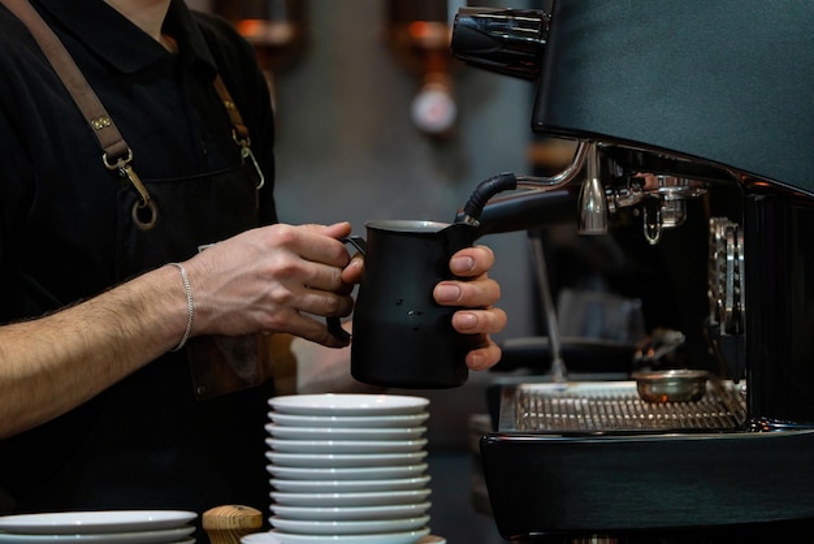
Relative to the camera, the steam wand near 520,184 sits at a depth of 1.40 m.
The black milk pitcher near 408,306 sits 1.38 m from the camera.
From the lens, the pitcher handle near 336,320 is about 1.55 m away.
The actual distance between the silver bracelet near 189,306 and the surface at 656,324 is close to 0.63 m.
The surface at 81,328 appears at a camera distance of 1.49 m.
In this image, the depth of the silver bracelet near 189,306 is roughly 1.53 m.
